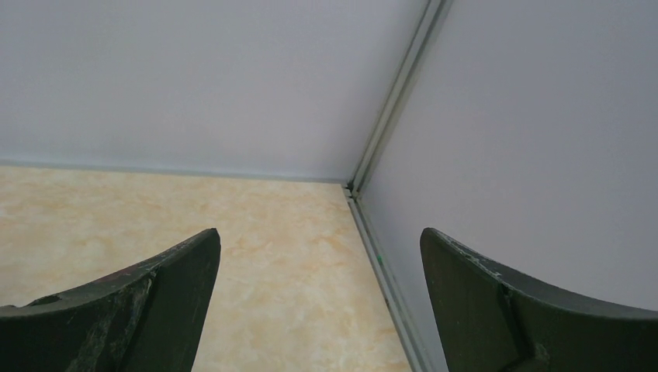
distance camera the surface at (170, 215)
55.3 centimetres

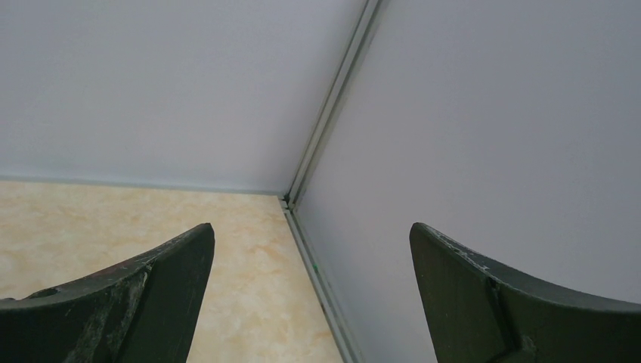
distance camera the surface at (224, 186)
70.8 centimetres

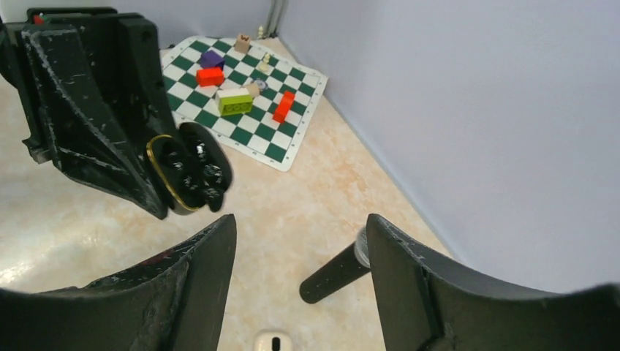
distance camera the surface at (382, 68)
66.9 centimetres

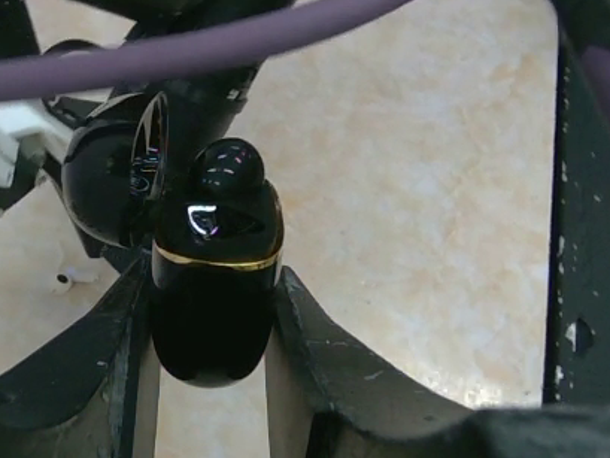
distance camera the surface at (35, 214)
42.9 centimetres

